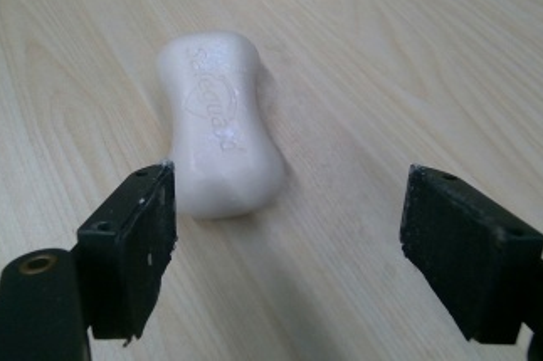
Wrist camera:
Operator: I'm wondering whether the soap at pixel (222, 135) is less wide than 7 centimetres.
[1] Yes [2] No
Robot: 1
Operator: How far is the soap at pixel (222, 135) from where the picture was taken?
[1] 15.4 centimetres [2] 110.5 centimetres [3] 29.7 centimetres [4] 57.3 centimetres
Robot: 1
